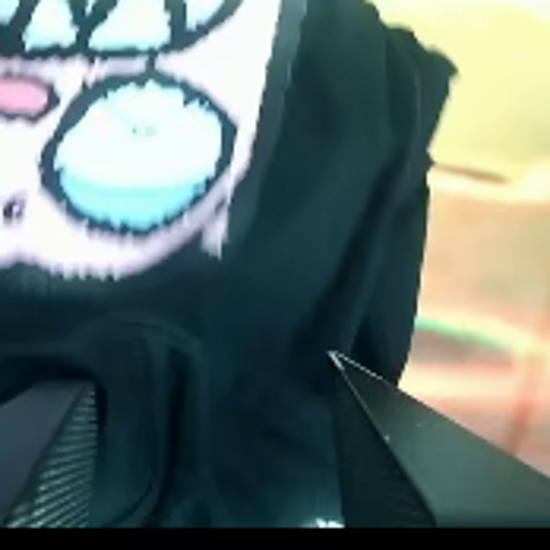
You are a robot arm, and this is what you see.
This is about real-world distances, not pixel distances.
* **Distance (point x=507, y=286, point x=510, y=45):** 113 mm
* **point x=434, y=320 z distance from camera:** 368 mm
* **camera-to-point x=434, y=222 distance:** 358 mm
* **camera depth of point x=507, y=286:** 372 mm
